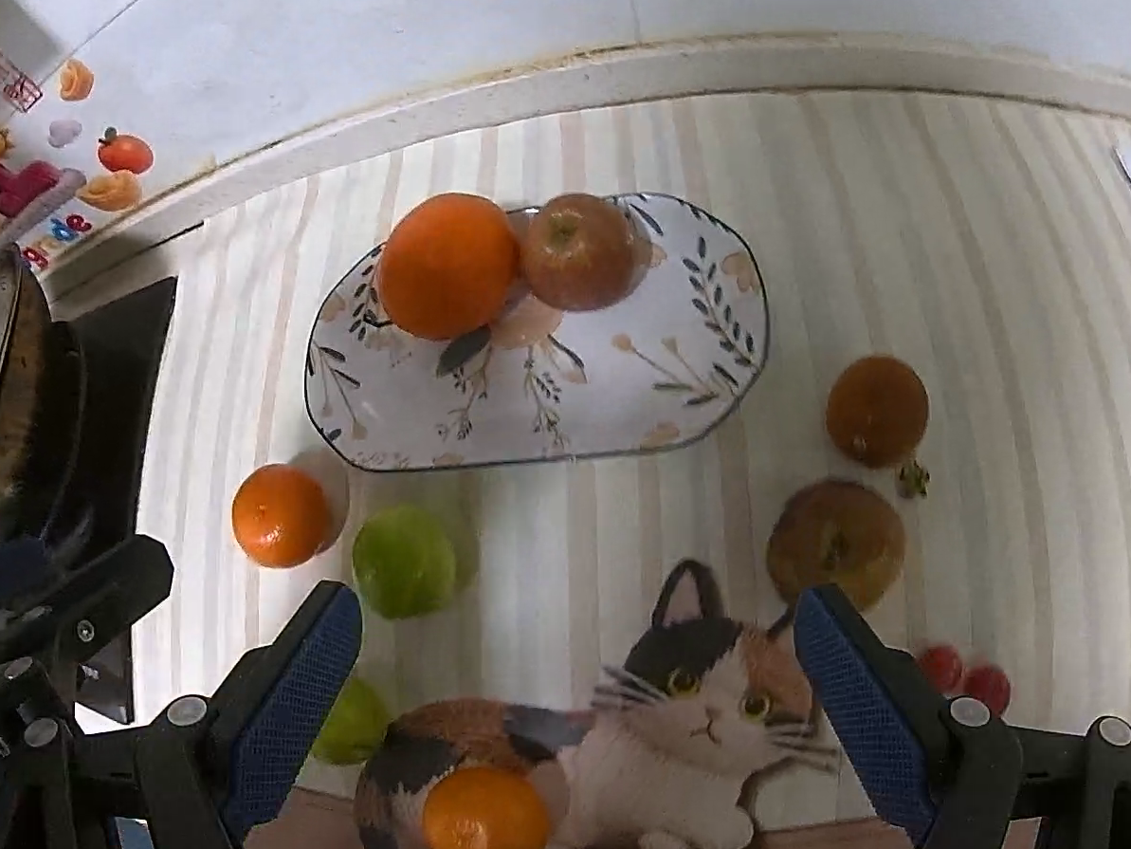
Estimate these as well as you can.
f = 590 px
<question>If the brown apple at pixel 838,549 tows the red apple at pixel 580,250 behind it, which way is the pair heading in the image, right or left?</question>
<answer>right</answer>
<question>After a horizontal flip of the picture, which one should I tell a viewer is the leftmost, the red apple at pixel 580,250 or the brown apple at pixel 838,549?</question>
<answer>the brown apple</answer>
